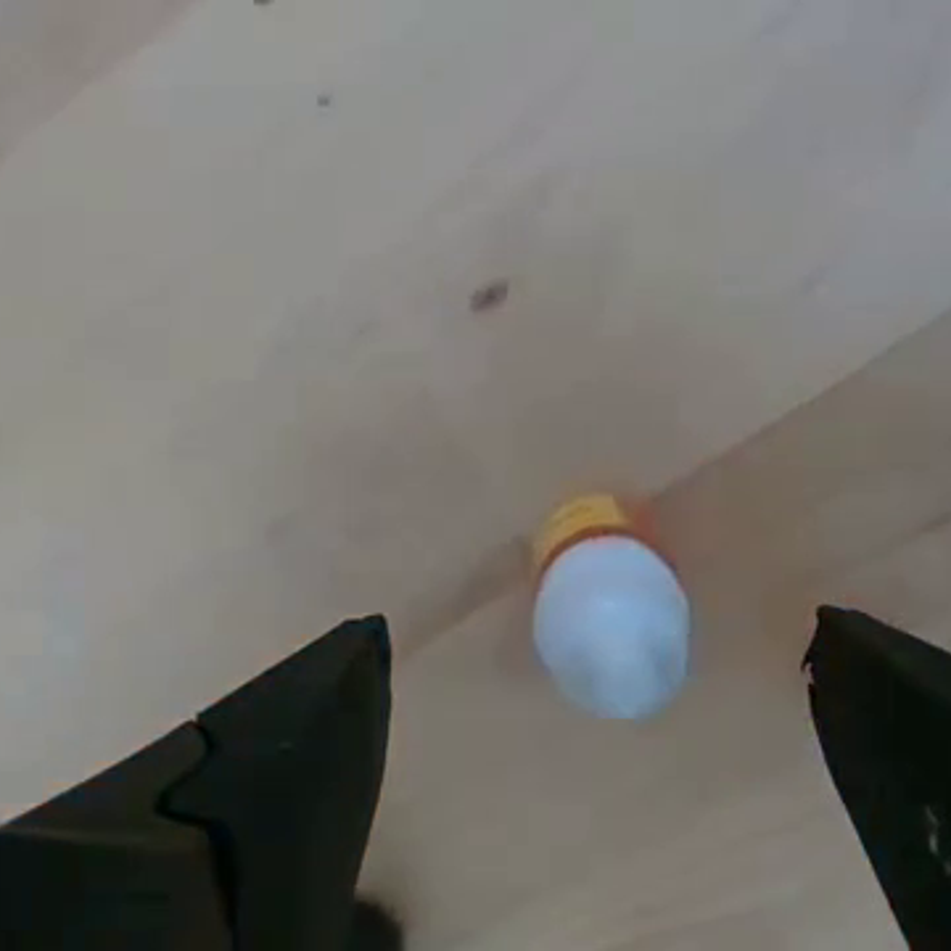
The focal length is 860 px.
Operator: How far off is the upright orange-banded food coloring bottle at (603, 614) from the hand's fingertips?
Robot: 2.5 cm.
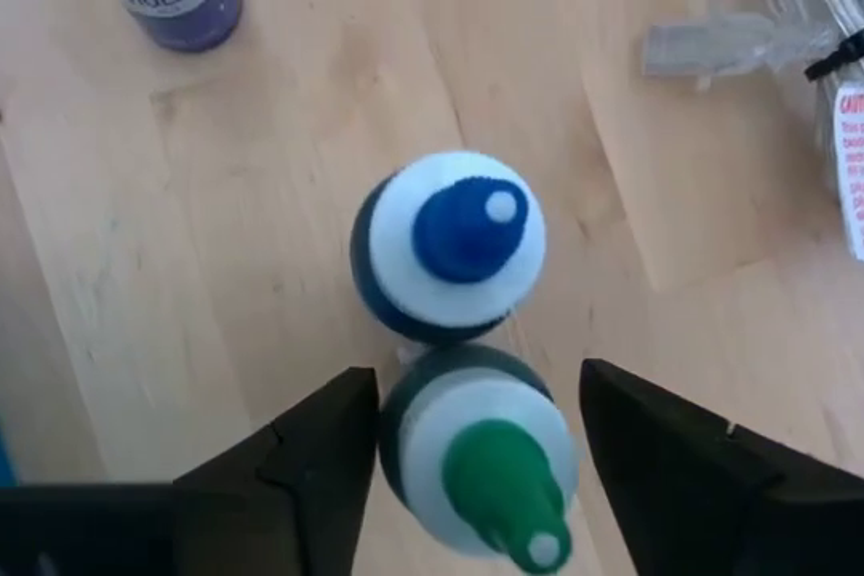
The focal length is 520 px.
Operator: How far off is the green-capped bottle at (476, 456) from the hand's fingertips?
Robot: 3.4 cm.
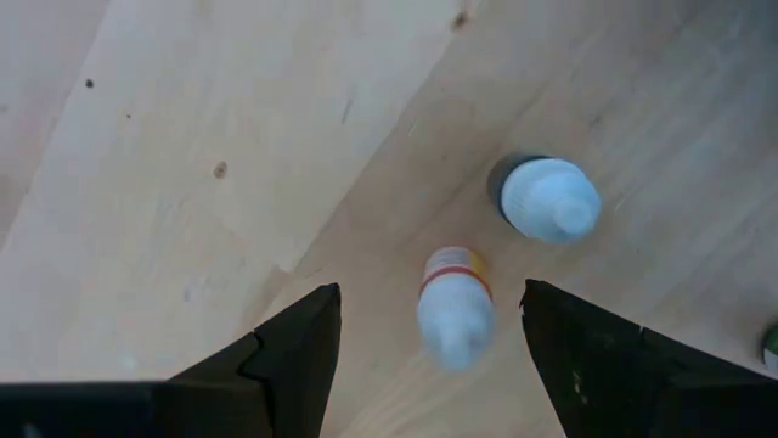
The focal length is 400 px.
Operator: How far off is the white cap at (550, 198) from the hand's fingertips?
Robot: 5.0 cm.
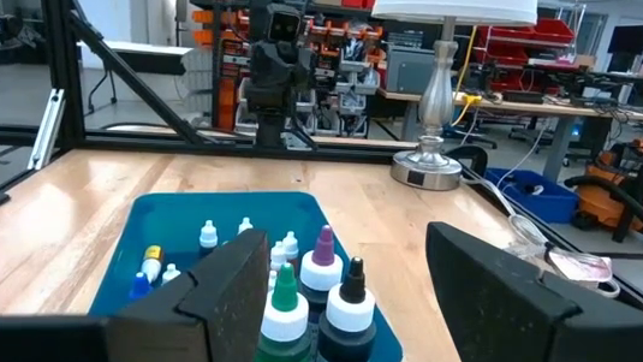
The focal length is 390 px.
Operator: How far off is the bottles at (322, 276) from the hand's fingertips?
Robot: 14.5 cm.
